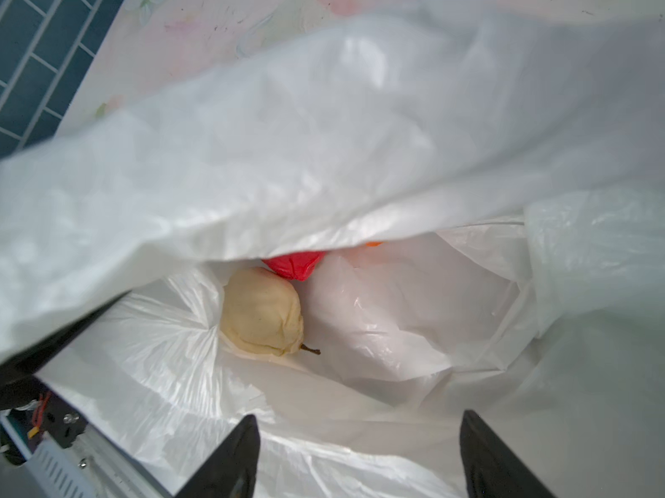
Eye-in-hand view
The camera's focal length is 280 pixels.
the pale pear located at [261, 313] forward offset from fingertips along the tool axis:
12.6 cm
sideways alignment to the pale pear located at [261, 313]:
7.3 cm left
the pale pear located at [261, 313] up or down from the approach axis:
down
